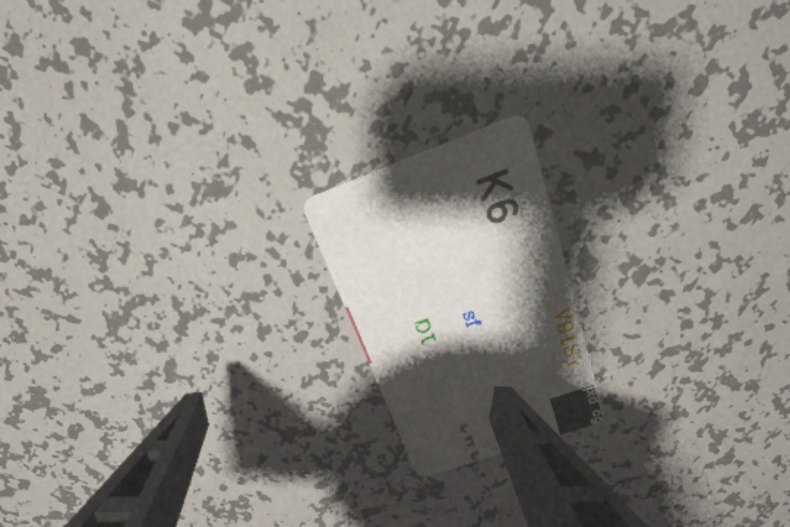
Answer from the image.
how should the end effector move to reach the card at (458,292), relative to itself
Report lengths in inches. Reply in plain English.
To get to the card at (458,292): 1.1 inches to the right, 0.8 inches up and 0.7 inches forward.

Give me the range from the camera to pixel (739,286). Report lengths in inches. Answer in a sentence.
Pixel (739,286) sits about 4.2 inches away.

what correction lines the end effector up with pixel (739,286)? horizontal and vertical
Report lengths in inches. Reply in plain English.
3.8 inches to the right and 0.8 inches up in the gripper's frame.

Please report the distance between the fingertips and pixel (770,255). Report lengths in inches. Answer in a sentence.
I'd put it at 4.3 inches.

